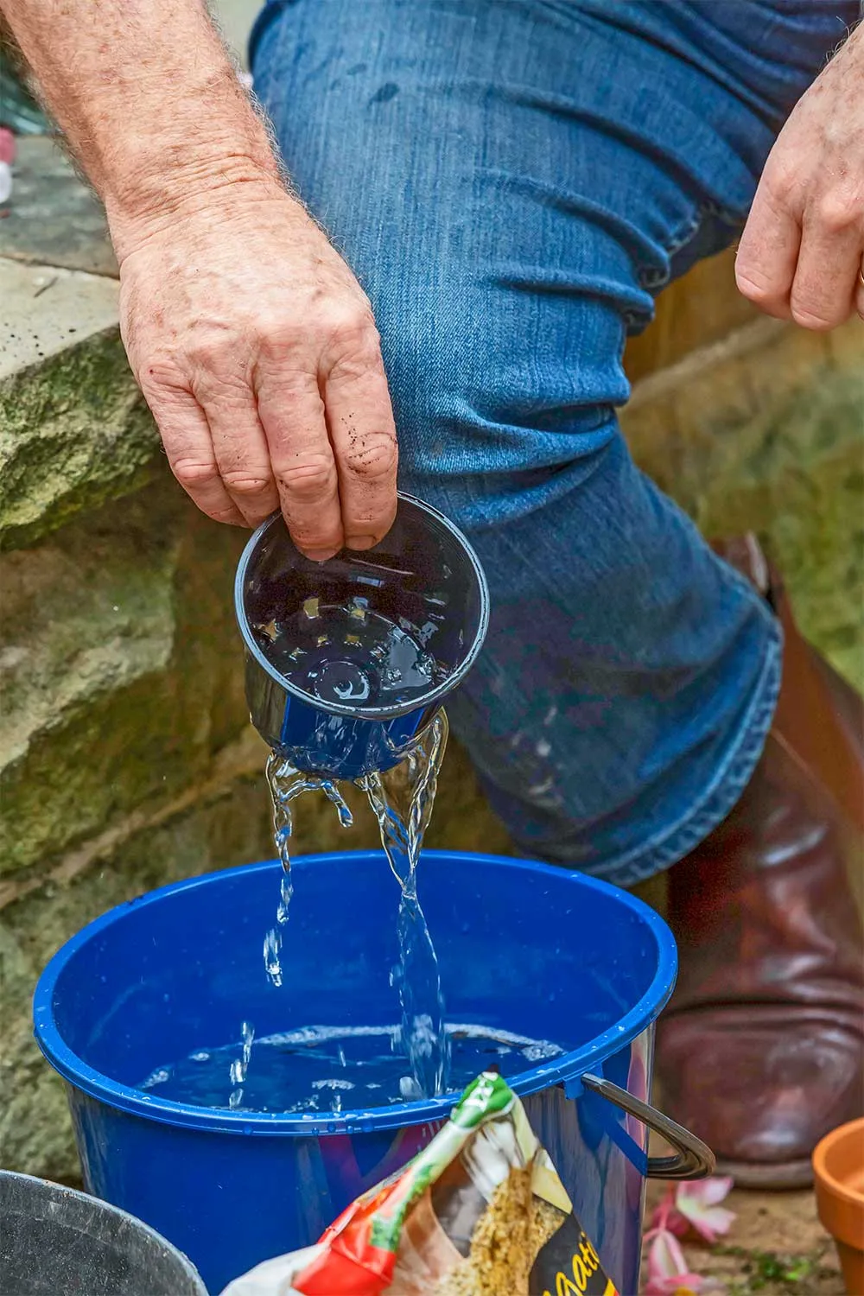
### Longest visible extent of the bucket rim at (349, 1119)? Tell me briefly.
End to end, the bucket rim at (349, 1119) spans about 24.9 cm.

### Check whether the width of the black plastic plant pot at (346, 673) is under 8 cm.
Nope.

